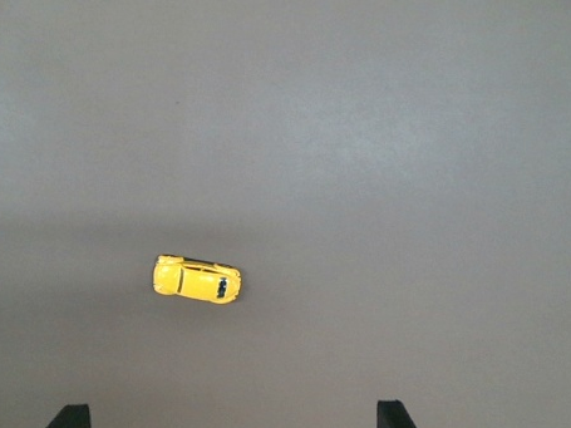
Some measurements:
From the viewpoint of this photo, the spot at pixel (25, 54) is 0.573 m away.
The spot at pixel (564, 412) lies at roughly 0.624 m from the camera.
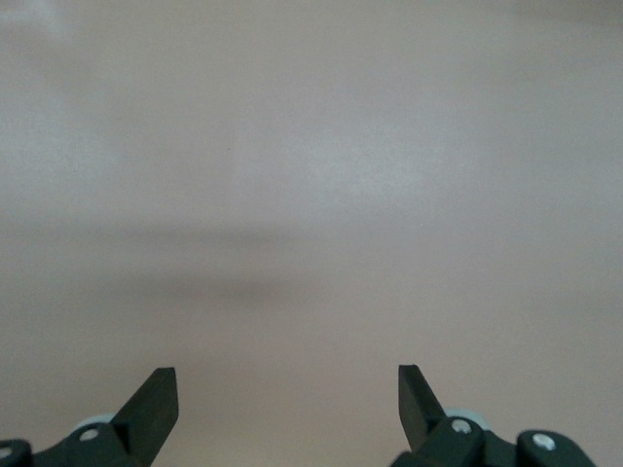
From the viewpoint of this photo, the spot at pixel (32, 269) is 0.611 m away.
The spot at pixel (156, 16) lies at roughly 0.570 m from the camera.
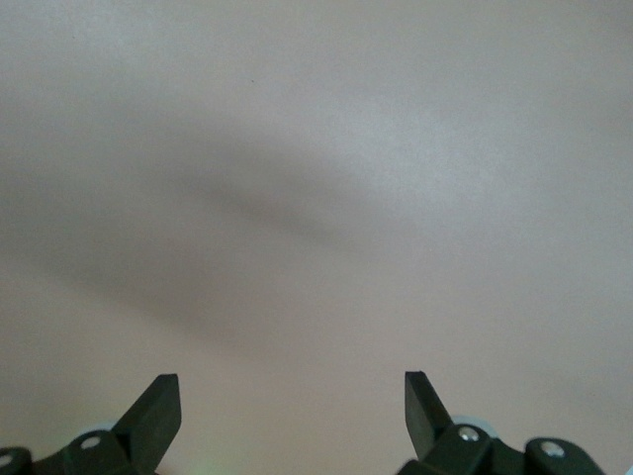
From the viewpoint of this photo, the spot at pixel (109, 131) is 0.532 m away.
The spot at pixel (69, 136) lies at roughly 0.538 m from the camera.
